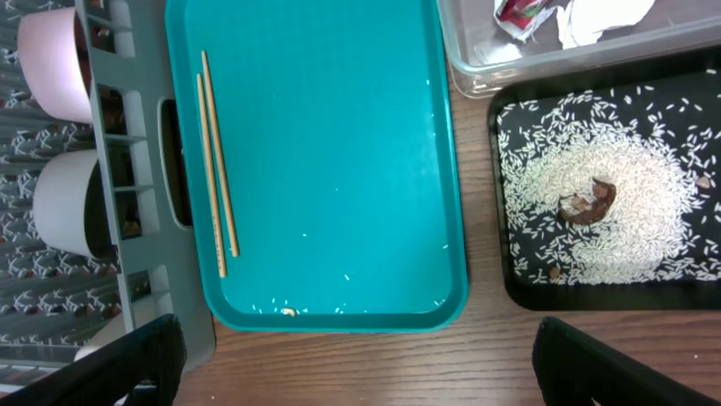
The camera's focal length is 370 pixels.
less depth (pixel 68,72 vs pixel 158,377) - pixel 158,377
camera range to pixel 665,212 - 0.294 m
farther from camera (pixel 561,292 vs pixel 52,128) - pixel 52,128
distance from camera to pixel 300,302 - 0.409 m
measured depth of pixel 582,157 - 0.309 m
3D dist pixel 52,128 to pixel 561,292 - 0.633 m
